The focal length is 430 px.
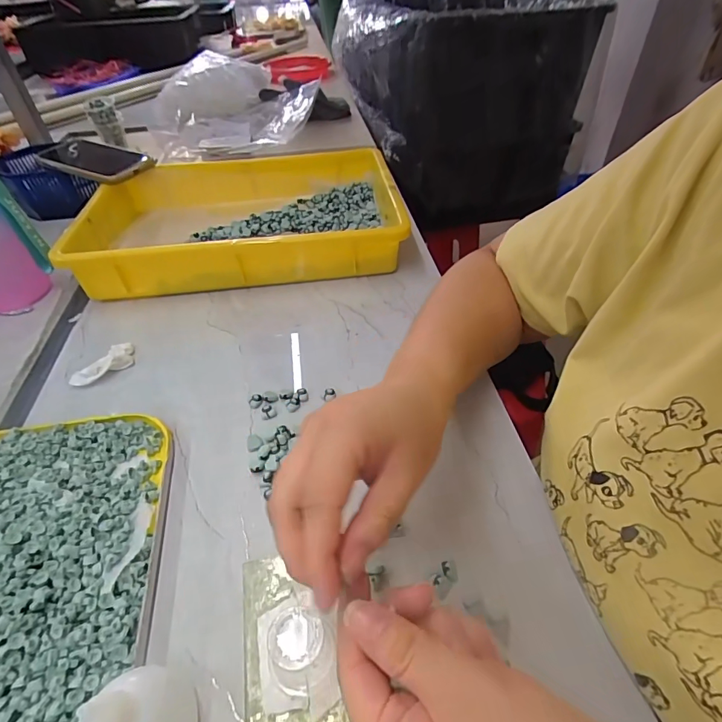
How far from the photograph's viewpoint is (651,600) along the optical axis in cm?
21.9

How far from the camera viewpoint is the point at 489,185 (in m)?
1.058

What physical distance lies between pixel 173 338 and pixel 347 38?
0.924 metres

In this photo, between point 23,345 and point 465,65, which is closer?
point 23,345

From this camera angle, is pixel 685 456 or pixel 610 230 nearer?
pixel 685 456

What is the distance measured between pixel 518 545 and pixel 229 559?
0.190 metres

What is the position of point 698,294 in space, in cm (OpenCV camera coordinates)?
(17.0, -3.4, 21.8)

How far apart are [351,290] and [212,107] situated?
2.384ft

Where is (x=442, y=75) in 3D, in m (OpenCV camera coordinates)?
(0.158, -0.556, 0.841)

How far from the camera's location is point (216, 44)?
1496 millimetres

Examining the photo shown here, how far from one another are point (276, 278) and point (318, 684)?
37.7 cm

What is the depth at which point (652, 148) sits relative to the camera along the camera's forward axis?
0.790 feet

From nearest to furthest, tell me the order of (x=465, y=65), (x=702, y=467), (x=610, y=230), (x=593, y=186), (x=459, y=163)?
(x=702, y=467) < (x=610, y=230) < (x=593, y=186) < (x=465, y=65) < (x=459, y=163)

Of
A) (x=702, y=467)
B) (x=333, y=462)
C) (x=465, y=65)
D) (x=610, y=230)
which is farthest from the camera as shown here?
(x=465, y=65)

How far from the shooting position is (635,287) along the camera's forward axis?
0.804ft

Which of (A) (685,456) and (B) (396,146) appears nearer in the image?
(A) (685,456)

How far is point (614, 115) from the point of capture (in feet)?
6.957

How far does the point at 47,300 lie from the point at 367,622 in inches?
19.81

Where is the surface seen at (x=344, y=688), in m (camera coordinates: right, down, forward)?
(-0.007, 0.132, 0.175)

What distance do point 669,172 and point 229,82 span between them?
95.6 centimetres

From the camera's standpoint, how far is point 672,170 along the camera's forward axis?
0.736ft

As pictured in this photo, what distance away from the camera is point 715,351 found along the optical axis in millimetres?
206

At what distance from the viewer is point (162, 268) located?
446 mm
